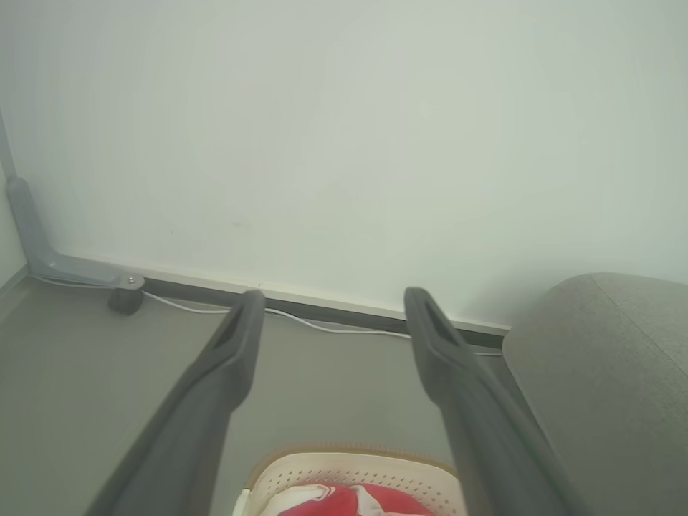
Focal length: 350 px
The actual distance between the point at (395, 222) and the point at (634, 140) is close to 442 mm.
The extra depth of the point at (315, 322) over the point at (395, 222) is 122 mm.
The point at (190, 349) sits deeper in the scene than the point at (591, 355), by 156 mm.
